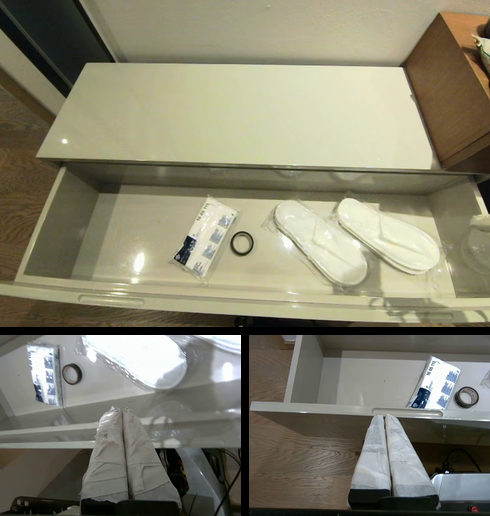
- Relative to the camera, is the point at (204, 410) nearer than the point at (142, 404)?
- yes
- What distance is the point at (236, 428) from the camera at? A rough figure will do.
- 27 centimetres
- Which of these two is further from the camera: the point at (199, 388), the point at (199, 462)?
- the point at (199, 462)
- Does the point at (192, 438) appear deeper in the image than the point at (179, 454)?
- no
- Can you measure the point at (199, 462) to the point at (204, 410)? A rough figure will do.
- 43 centimetres
